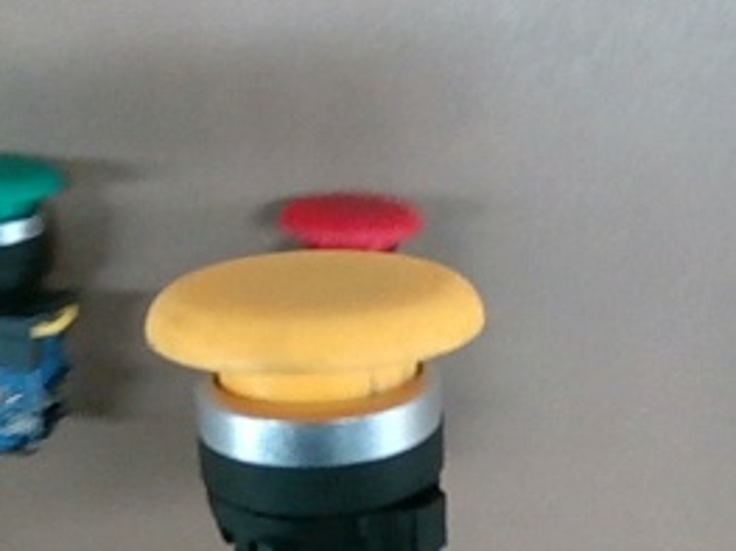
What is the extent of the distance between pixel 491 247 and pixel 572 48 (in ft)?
0.197

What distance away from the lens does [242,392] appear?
13.0cm

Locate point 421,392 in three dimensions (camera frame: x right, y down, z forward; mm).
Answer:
(7, 14, 130)

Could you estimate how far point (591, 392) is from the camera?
0.323 meters

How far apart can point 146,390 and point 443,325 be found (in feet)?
0.695

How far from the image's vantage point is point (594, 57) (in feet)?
0.987

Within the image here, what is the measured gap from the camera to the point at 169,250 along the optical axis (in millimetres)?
317

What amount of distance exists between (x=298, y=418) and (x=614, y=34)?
0.679 feet

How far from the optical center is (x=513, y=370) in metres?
0.322

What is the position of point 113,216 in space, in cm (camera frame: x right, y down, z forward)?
(-7.3, -1.7, 31.5)

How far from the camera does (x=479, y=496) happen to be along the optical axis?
33.2 cm

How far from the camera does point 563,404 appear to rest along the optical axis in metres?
0.324

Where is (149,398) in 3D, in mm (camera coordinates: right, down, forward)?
(-65, 37, 328)

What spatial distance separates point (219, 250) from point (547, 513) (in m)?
0.128

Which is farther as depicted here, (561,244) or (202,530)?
(202,530)

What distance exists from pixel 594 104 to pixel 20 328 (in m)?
0.169

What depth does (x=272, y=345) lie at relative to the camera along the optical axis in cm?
12.6

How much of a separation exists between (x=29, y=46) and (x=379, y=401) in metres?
0.215

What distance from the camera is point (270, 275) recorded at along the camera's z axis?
14.6 cm
